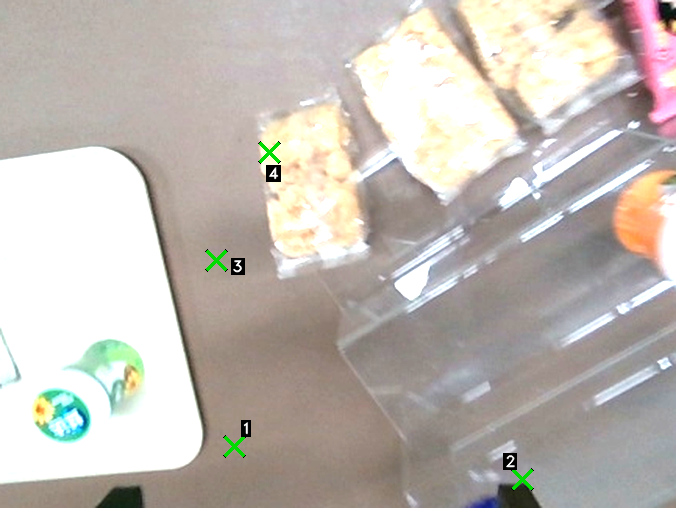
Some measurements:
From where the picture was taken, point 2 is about 327 millimeters away.
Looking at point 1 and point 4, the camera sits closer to point 4.
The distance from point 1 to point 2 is 264 millimeters.
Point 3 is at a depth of 469 millimeters.
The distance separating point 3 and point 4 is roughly 103 millimeters.
